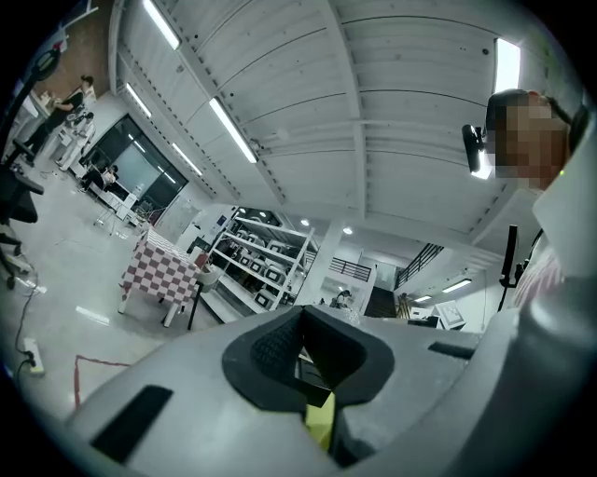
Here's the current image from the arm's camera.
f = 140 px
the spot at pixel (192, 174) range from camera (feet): 13
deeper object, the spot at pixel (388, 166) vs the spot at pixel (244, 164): spot at pixel (244, 164)
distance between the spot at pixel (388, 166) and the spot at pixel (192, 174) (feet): 19
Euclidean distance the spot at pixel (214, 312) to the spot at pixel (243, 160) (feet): 11
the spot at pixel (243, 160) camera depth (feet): 10
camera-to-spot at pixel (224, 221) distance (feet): 17
